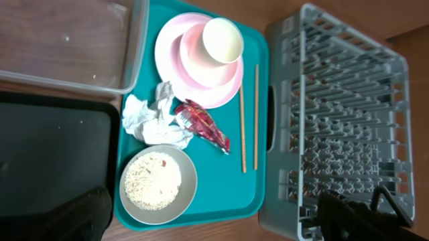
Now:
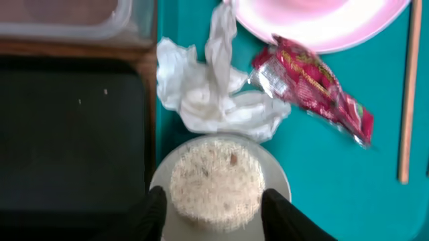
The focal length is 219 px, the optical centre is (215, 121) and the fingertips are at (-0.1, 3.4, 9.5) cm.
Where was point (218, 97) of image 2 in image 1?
[162, 126]
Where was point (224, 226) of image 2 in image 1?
[158, 205]
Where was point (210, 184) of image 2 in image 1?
[151, 179]
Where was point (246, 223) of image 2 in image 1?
[171, 202]
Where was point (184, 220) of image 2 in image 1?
[133, 204]
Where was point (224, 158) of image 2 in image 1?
[159, 162]
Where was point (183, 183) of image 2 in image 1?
[134, 179]
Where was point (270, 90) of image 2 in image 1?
[182, 125]
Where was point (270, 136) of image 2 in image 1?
[185, 147]
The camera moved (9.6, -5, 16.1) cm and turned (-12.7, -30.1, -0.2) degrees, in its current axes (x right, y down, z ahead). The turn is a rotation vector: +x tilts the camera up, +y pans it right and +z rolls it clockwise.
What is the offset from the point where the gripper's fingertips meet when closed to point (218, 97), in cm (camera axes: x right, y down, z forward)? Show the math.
Match in image 1: (162, 126)
Lens distortion: small
Corrected for the turn = (162, 126) rotated by (12.7, 30.1, 0.2) degrees = (281, 75)
Parallax in x = 281 - 218 = 63 px
Pixels from centre = 281 - 215 = 66 px
Depth = (focal length * move right - pixels from centre * move ahead) / parallax = (219 * 9.6 - 66 * 16.1) / 63 = (2102.4 - 1062.6) / 63 = 1039.8 / 63 = 16.5 cm
Right of the camera = (x - centre x) * depth / focal length = (218 - 215) * 16.5 / 219 = 0.2 cm
Down from the camera = (y - centre y) * depth / focal length = (97 - 121) * 16.5 / 219 = -1.8 cm
From the fingertips = (right, down, depth) - fingertips = (0.2, -1.8, 16.5) - (-0.1, 3.4, 9.5) = (0.3, -5.2, 7.0) cm
Would the fingertips close on that exact spot? no
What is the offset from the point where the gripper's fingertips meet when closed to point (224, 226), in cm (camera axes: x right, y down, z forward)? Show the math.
Match in image 1: (158, 205)
Lens distortion: small
Corrected for the turn = (158, 205) rotated by (12.7, 30.1, 0.2) degrees = (276, 152)
Parallax in y = 152 - 226 = -74 px
Pixels from centre = 152 - 121 = 31 px
Depth = (focal length * move down - pixels from centre * move ahead) / parallax = (219 * (-5) - 31 * 16.1) / (-74) = (-1095 - 499.1) / (-74) = -1594.1 / (-74) = 21.5 cm
Right of the camera = (x - centre x) * depth / focal length = (224 - 215) * 21.5 / 219 = 0.9 cm
Down from the camera = (y - centre y) * depth / focal length = (226 - 121) * 21.5 / 219 = 10.3 cm
From the fingertips = (right, down, depth) - fingertips = (0.9, 10.3, 21.5) - (-0.1, 3.4, 9.5) = (1.0, 6.9, 12.0) cm
Would the fingertips close on that exact spot? no
